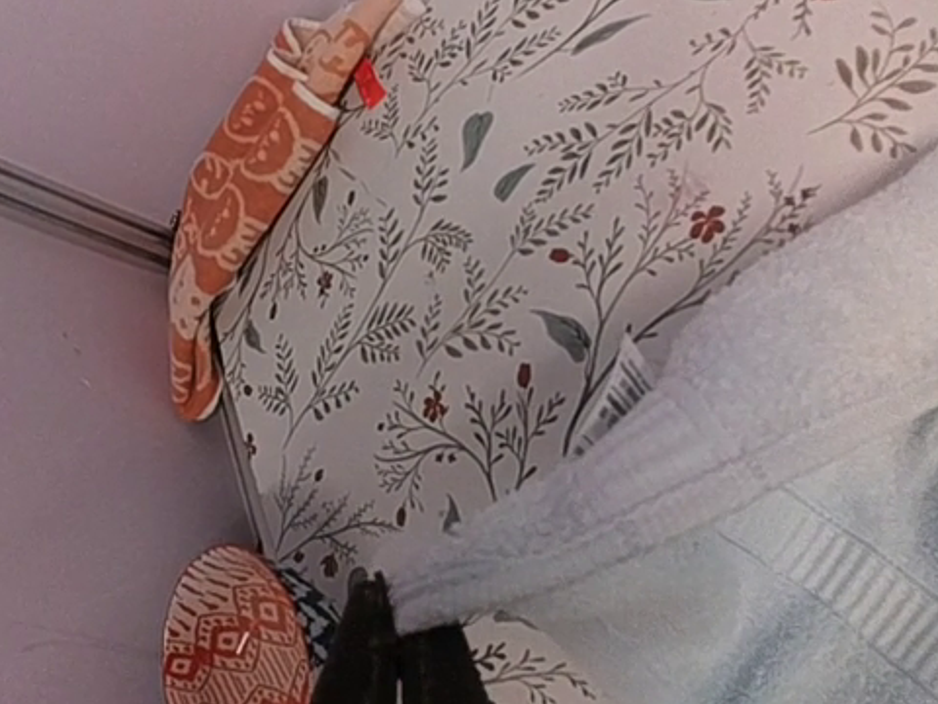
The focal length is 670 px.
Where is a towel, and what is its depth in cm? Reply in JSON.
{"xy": [260, 151], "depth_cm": 39.9}
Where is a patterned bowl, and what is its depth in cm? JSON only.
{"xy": [235, 644], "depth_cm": 29.2}
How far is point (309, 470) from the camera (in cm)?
33.1
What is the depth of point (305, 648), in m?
0.22
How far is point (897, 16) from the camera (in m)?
0.18
